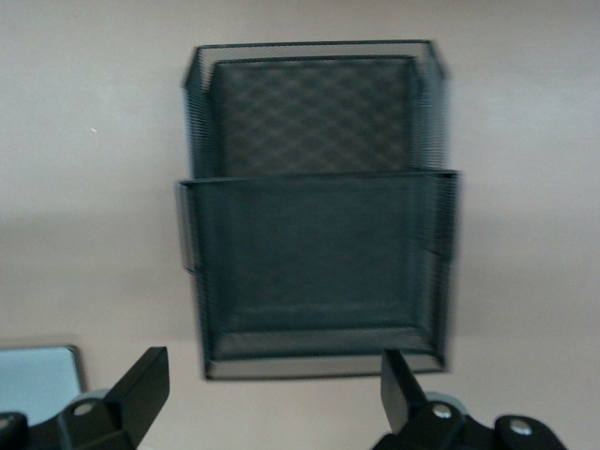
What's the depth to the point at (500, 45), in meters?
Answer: Around 0.440 meters.
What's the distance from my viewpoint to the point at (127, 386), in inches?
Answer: Around 4.7 inches.
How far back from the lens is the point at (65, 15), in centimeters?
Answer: Around 42.9 centimeters.
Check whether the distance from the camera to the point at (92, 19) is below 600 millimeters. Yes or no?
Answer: Yes.
